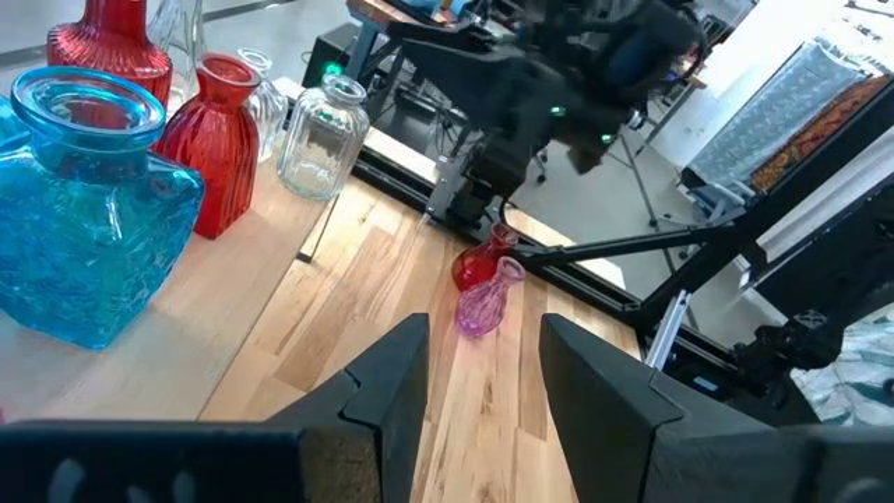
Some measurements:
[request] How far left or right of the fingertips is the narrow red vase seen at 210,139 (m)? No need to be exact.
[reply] Left 0.16 m.
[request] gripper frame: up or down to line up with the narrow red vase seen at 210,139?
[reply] Up.
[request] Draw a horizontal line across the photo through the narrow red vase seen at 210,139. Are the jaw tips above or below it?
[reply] Below.
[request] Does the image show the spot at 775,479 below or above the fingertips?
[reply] Below.
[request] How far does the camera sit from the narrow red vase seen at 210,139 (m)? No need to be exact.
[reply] About 0.27 m.
